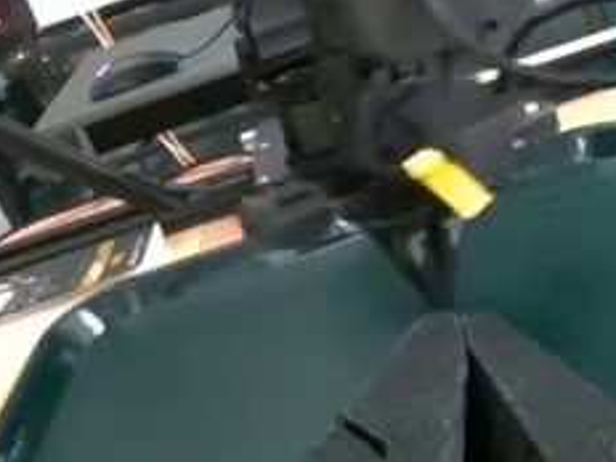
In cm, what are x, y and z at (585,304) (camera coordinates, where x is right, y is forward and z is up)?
(14.5, 44.2, -3.8)

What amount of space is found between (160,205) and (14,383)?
0.26 metres

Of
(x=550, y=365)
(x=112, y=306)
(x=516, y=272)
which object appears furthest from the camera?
(x=112, y=306)

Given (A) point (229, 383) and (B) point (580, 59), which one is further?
(B) point (580, 59)

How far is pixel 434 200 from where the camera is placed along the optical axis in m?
0.44

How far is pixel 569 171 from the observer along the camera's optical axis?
1.942ft

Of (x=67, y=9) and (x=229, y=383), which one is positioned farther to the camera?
(x=67, y=9)

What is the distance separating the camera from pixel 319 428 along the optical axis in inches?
16.65

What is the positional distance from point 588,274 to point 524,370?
0.40 metres

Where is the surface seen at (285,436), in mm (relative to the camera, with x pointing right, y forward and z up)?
(-10, 427, -100)

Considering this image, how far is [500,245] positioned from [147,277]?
0.831ft

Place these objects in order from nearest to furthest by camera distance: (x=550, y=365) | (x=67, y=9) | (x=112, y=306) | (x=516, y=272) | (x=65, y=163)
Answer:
(x=550, y=365), (x=516, y=272), (x=112, y=306), (x=65, y=163), (x=67, y=9)

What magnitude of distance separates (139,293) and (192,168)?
0.885ft

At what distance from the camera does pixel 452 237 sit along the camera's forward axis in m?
0.47

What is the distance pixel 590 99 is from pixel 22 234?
532 millimetres

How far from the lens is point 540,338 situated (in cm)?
42.8

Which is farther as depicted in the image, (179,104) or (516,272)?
(179,104)

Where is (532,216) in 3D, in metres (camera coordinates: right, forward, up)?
(0.146, 0.551, 0.010)

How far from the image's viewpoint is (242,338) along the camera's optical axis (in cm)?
53.9

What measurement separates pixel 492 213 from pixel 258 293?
166 mm

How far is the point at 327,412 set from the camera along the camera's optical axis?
0.43 m

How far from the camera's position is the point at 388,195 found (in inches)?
17.21

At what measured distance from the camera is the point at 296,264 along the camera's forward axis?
60.7cm
